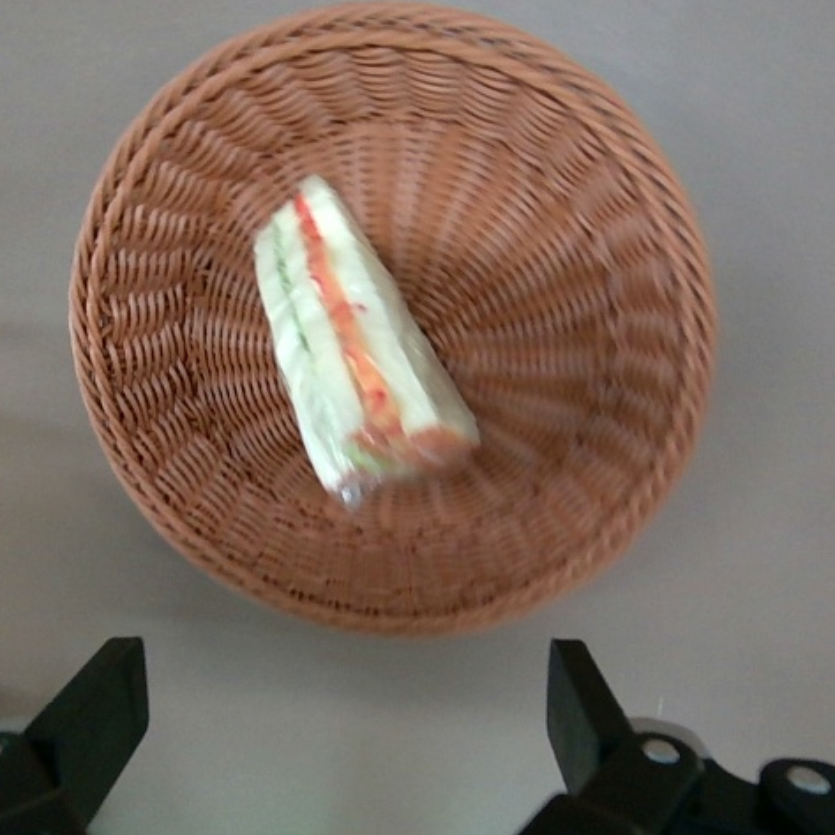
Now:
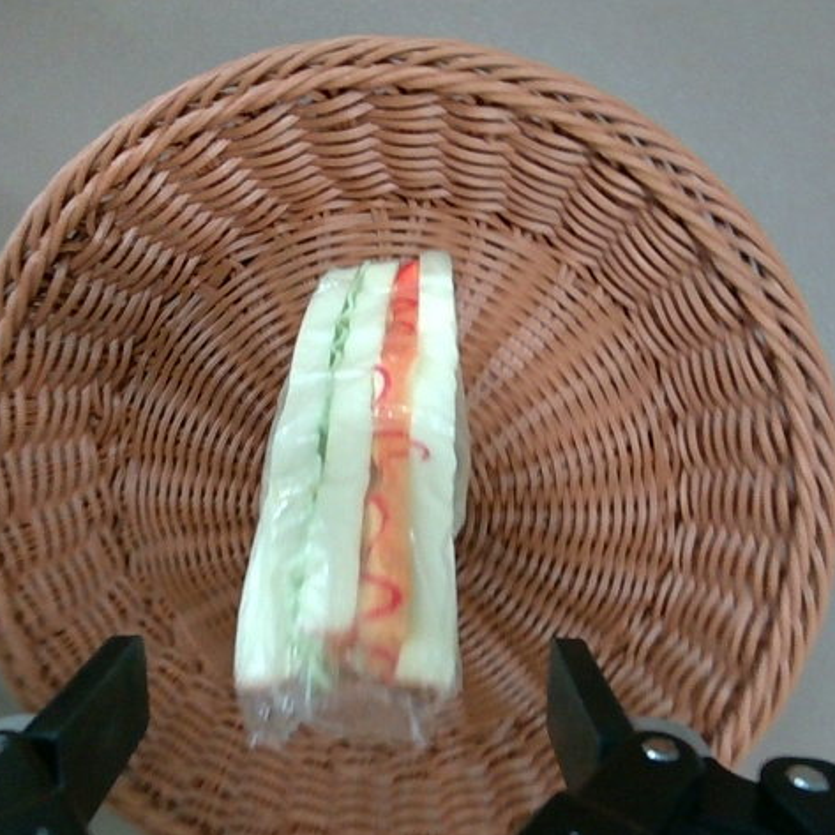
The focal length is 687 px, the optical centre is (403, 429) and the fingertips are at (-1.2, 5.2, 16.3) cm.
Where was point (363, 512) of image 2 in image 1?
[345, 363]
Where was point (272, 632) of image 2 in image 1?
[328, 453]
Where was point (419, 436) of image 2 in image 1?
[353, 301]
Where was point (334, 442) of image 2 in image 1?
[310, 336]
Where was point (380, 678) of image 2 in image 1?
[399, 444]
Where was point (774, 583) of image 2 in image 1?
[657, 240]
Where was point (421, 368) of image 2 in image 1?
[334, 260]
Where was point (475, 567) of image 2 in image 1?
[474, 356]
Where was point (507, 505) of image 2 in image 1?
[467, 304]
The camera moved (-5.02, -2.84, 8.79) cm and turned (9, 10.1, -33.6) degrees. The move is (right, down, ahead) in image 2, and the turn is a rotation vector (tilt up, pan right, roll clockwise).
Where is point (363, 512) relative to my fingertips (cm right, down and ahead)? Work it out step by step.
In image 1: (345, 363)
Lens distortion: small
With the camera's turn undone = (345, 363) rotated by (-9, -10.1, 33.6) degrees = (244, 408)
Parallax in x = 244 - 363 = -119 px
Pixels from centre = 244 - 403 = -159 px
Depth = (focal length * move right - pixels from centre * move ahead) / parallax = (687 * (-5.02) - (-159) * 8.79) / (-119) = (-3448.74 - (-1397.61)) / (-119) = -2051.13 / (-119) = 17.2 cm
Right of the camera = (x - centre x) * depth / focal length = (363 - 403) * 17.2 / 687 = -1.0 cm
Down from the camera = (y - centre y) * depth / focal length = (512 - 429) * 17.2 / 687 = 2.1 cm
Offset = (right, down, depth) - fingertips = (-1.0, 2.1, 17.2) - (-1.2, 5.2, 16.3) = (0.2, -3.1, 0.9) cm
Between the fingers? no
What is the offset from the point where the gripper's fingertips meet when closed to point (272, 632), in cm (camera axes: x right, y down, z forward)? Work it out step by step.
In image 1: (328, 453)
Lens distortion: small
With the camera's turn undone = (328, 453) rotated by (-9, -10.1, 33.6) degrees = (174, 475)
Parallax in y = 475 - 632 = -157 px
Pixels from centre = 475 - 429 = 46 px
Depth = (focal length * move down - pixels from centre * move ahead) / parallax = (687 * (-2.84) - 46 * 8.79) / (-157) = (-1951.08 - 404.34) / (-157) = -2355.42 / (-157) = 15.0 cm
Right of the camera = (x - centre x) * depth / focal length = (272 - 403) * 15.0 / 687 = -2.9 cm
Down from the camera = (y - centre y) * depth / focal length = (632 - 429) * 15.0 / 687 = 4.4 cm
Offset = (right, down, depth) - fingertips = (-2.9, 4.4, 15.0) - (-1.2, 5.2, 16.3) = (-1.7, -0.8, -1.3) cm
Between the fingers? maybe
